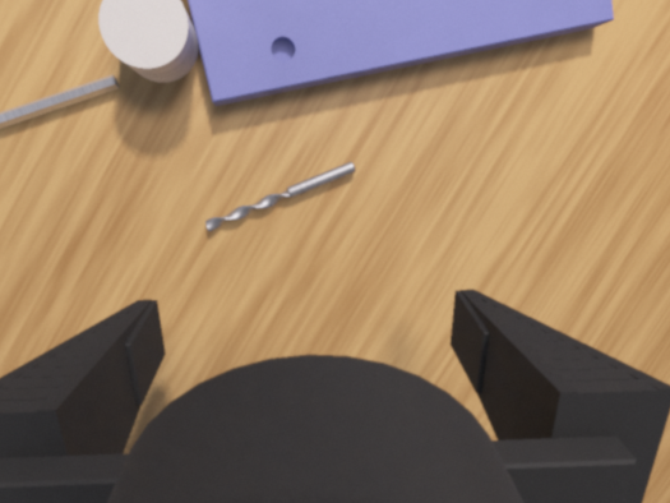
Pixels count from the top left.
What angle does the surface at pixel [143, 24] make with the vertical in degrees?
90
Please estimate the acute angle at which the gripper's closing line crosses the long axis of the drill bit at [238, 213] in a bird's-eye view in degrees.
20
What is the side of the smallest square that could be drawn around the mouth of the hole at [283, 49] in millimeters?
8
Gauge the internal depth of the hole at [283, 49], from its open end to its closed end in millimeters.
4
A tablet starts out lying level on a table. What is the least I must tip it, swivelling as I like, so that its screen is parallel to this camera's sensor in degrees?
14
